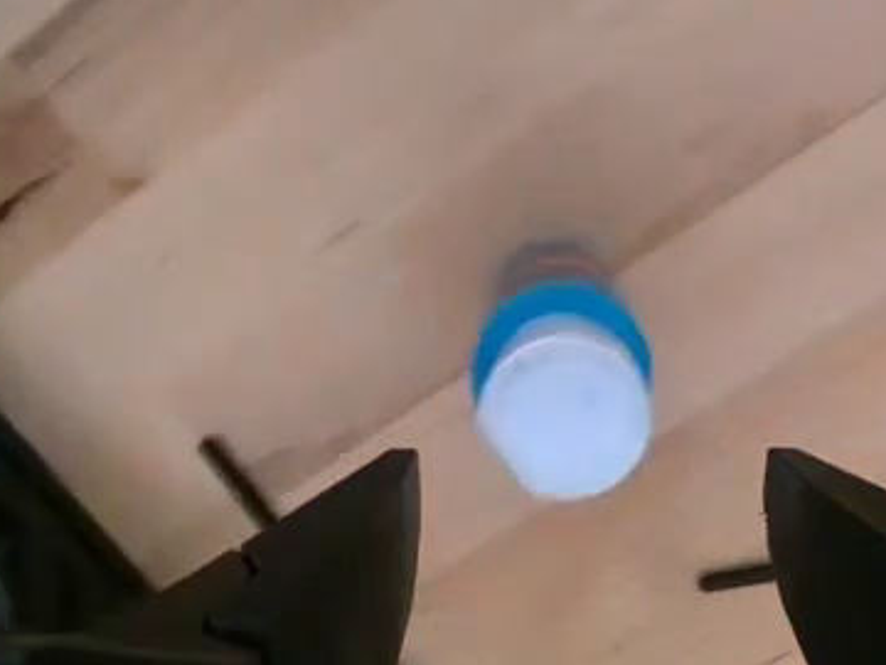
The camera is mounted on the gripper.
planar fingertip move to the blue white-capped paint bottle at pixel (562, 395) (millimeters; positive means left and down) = 4, -7
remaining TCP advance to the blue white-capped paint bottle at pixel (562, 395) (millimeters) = 17
